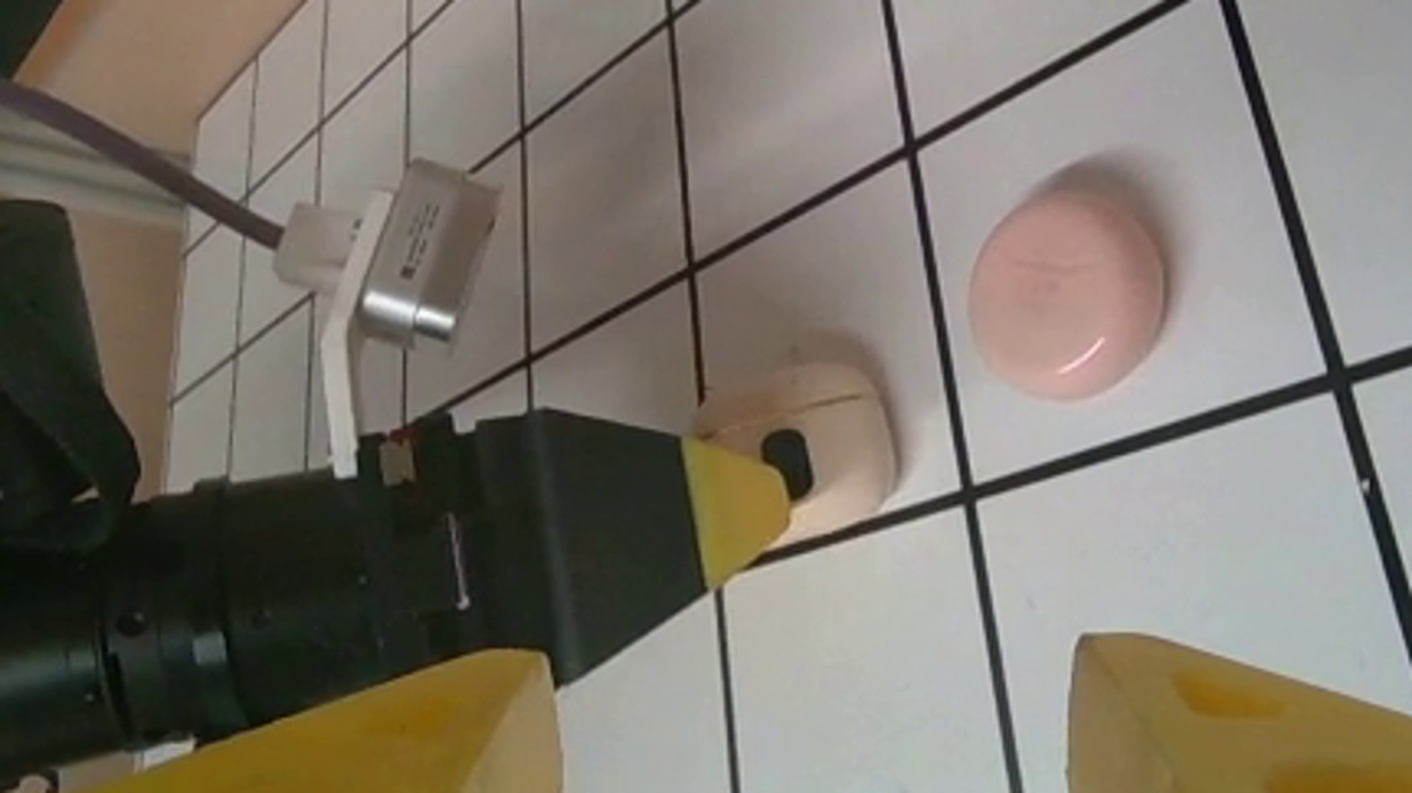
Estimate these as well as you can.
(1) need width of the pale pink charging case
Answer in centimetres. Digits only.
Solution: 4.7
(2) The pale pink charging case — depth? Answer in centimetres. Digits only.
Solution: 29.6
